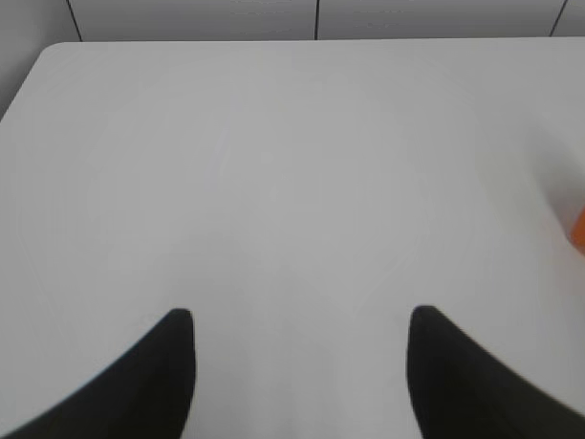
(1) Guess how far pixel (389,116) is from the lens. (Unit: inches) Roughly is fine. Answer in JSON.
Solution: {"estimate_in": 19}
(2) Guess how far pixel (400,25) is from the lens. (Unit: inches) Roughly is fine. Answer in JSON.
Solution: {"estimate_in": 25}
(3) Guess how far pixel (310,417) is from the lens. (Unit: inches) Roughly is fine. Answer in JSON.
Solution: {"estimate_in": 11}
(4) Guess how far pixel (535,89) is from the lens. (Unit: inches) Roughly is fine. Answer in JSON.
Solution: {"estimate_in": 21}
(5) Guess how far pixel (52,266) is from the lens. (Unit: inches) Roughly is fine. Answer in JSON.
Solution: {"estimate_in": 14}
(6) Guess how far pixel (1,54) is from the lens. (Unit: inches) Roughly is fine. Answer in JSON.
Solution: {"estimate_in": 20}
